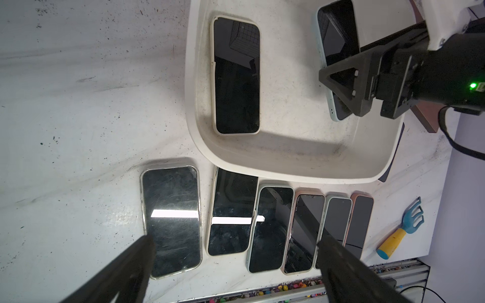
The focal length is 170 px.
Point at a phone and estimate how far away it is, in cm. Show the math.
Position in the image: (235, 34)
Endpoints: (211, 75), (259, 74)
Apparent span = √((259 − 211)² + (75 − 74)²) = 48 px
Actual span ≈ 7.4 cm
Depth = focal length × actual span / apparent span = 170 × 7.4 / 48 = 26.2 cm
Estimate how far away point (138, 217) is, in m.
0.23
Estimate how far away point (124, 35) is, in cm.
20.4
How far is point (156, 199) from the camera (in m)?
0.23
